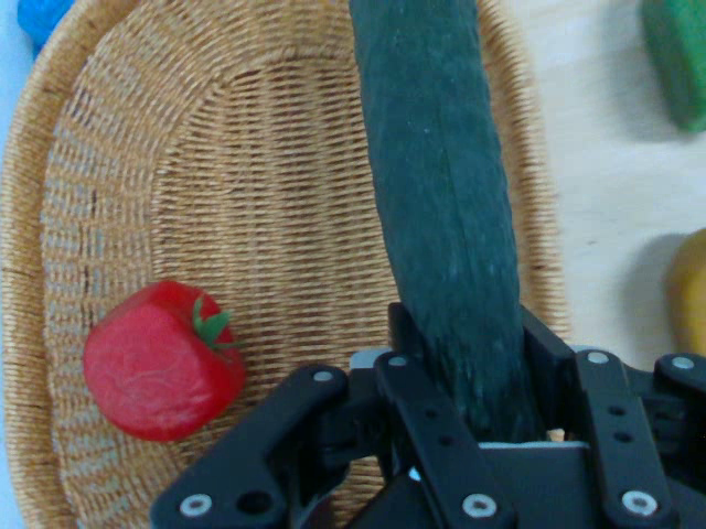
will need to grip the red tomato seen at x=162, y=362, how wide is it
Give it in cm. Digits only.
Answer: 7.3
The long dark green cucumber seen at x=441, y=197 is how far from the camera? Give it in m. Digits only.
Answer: 0.159
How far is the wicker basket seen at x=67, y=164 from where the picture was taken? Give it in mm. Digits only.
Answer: 368
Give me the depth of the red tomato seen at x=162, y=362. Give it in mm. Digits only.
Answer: 306
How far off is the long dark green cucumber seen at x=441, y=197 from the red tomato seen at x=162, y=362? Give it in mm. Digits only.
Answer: 192
